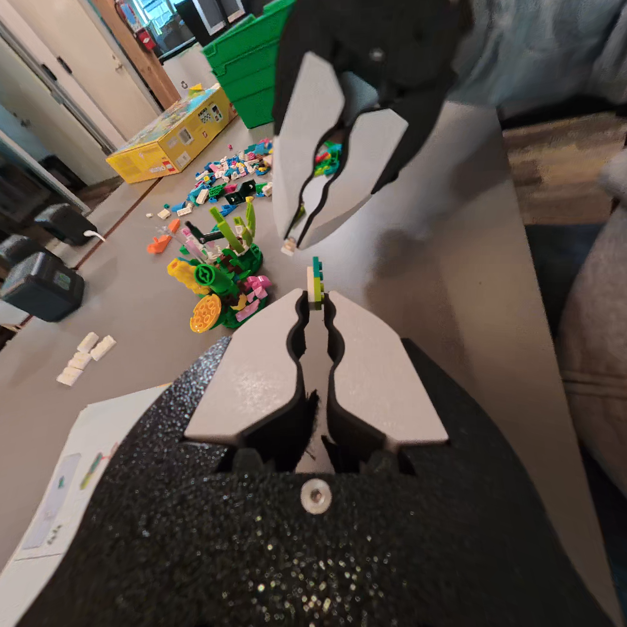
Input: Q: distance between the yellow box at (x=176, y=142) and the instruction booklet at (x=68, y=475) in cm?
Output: 56.4
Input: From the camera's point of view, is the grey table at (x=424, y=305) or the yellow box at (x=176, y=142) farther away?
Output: yellow box
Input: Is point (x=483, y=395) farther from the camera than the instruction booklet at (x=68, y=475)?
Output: no
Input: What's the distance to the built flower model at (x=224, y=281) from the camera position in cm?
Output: 19.9
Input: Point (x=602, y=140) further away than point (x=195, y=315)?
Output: yes
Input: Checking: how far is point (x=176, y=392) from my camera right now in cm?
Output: 7.4
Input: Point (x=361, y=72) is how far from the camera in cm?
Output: 14.2
